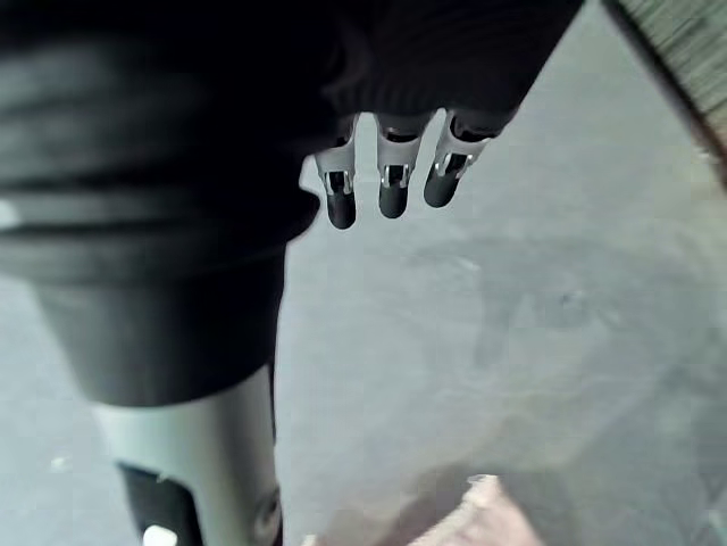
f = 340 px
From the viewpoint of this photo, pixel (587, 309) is thirty-five centimetres away.
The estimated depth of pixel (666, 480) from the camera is thirty-one centimetres.
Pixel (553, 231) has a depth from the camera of thirty-seven centimetres.
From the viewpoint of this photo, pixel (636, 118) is forty-eight centimetres away.
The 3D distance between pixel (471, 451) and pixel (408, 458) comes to five centimetres.
